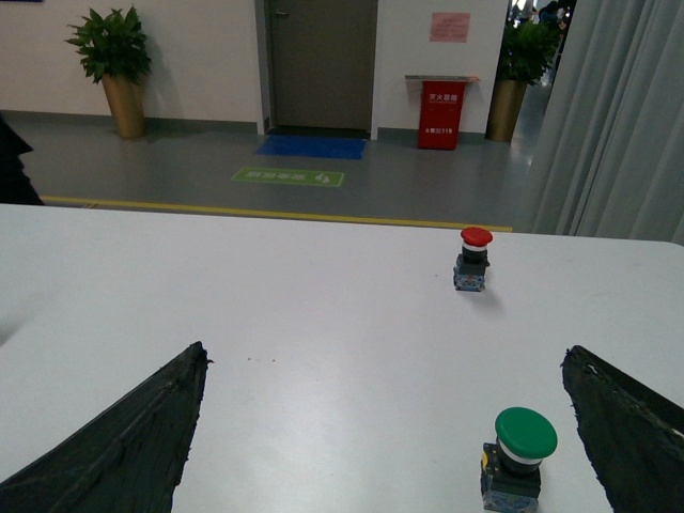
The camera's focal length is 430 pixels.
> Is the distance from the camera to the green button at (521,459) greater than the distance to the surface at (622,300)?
No.
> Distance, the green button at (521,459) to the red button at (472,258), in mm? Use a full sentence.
The straight-line distance between the green button at (521,459) and the red button at (472,258) is 282 millimeters.
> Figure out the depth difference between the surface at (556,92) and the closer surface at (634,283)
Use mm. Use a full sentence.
The depth offset of the surface at (556,92) relative to the surface at (634,283) is 696 millimeters.
